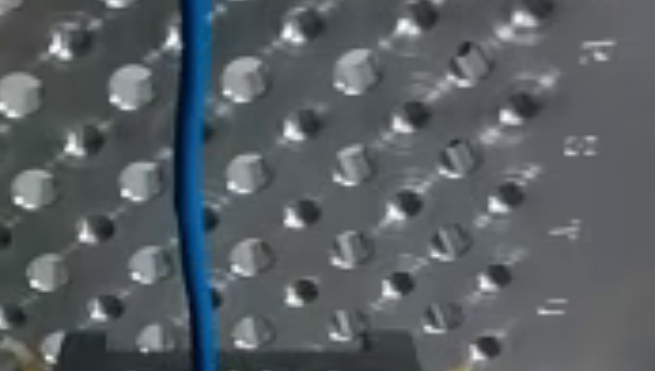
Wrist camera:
the spot at column 467, row 263 observed depth: 235 mm
depth to the spot at column 653, row 123: 222 mm
the spot at column 653, row 123 to the spot at column 232, row 47 straight line: 82 mm
the spot at column 637, row 51 camera range: 213 mm
the spot at column 399, row 35 distance from lens: 203 mm
the spot at column 232, row 47 range from camera: 199 mm
